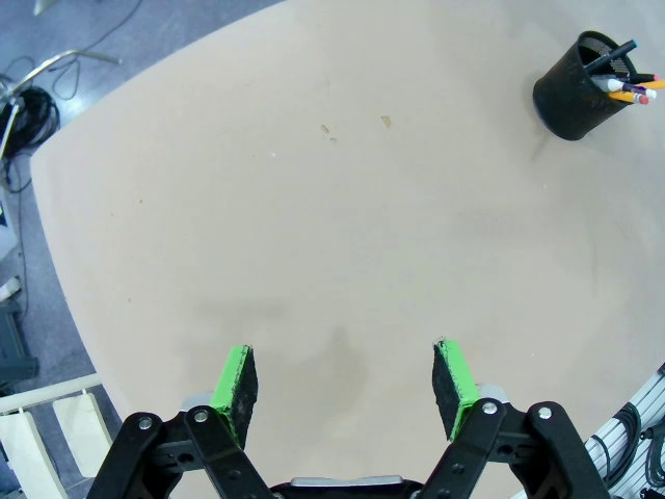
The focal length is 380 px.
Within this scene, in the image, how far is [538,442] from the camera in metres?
0.087

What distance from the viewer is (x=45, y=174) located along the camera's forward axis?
1.090 ft

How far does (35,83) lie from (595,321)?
7.049 ft

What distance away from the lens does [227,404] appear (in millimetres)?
106

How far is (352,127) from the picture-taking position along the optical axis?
33.8 centimetres

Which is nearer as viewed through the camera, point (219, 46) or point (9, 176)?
point (219, 46)

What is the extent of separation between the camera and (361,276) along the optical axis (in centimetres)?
32.7

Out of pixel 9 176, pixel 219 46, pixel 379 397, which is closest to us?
pixel 379 397

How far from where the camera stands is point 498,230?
330mm

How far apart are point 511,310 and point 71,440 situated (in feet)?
1.592

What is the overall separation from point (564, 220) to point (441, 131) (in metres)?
0.156

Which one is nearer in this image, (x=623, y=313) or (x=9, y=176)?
(x=623, y=313)

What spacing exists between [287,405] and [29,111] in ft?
6.000

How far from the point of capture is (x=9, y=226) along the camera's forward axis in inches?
46.66

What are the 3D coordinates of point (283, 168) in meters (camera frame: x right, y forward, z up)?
(-0.044, 0.335, 0.077)

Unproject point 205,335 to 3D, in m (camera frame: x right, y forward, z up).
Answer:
(-0.114, 0.322, -0.073)

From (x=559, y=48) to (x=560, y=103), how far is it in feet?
0.411

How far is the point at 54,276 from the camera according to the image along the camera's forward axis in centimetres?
118.8

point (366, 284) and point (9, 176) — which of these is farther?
point (9, 176)

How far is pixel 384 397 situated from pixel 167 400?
0.203 metres

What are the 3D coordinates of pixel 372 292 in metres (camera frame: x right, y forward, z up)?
(0.035, 0.325, -0.033)

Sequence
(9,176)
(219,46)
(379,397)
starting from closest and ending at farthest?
(379,397), (219,46), (9,176)

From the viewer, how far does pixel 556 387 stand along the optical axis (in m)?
0.317
